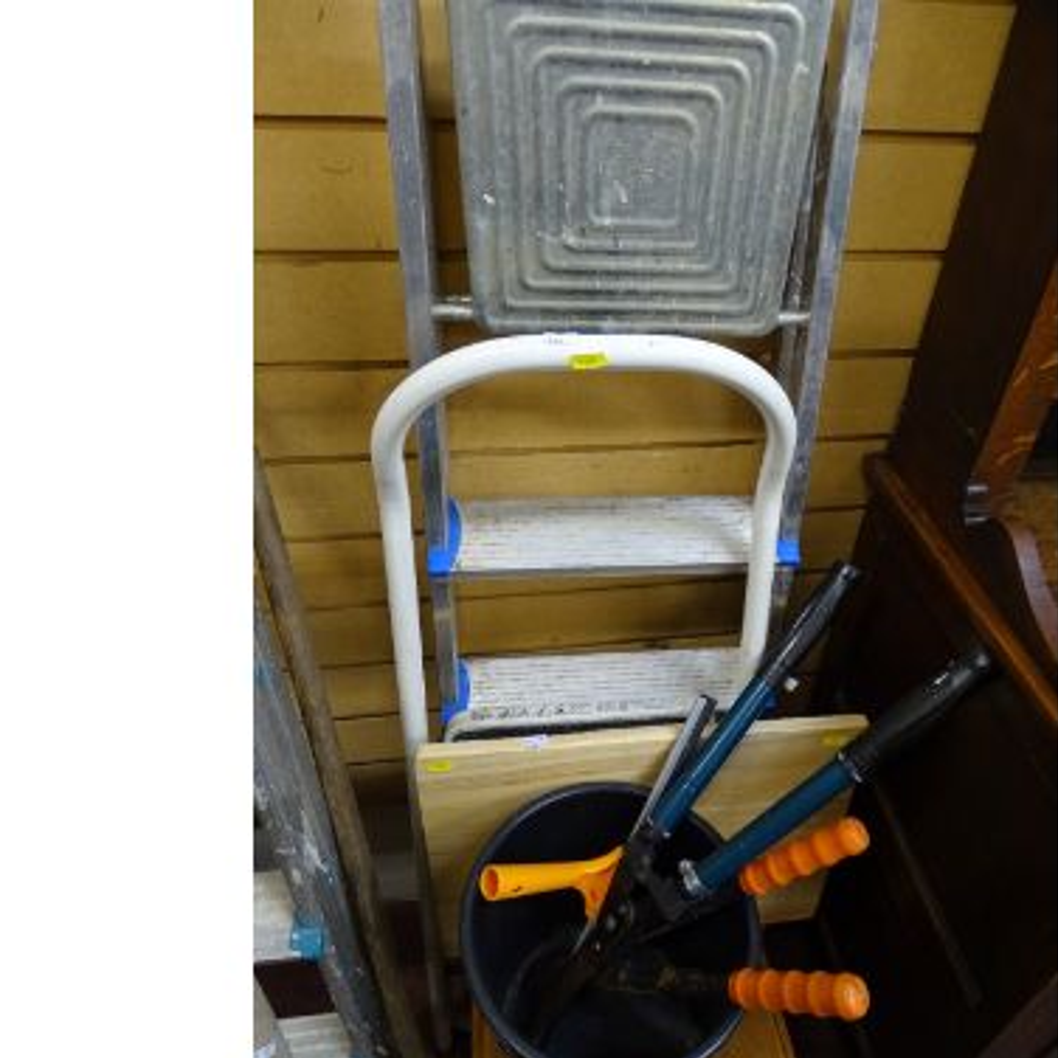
gripper opening for the black rubber grip at (913, 716) = 4 centimeters
the white stepladder at (586, 544) real width = 45 centimeters
the white painted metal tube width estimate = 34 centimeters
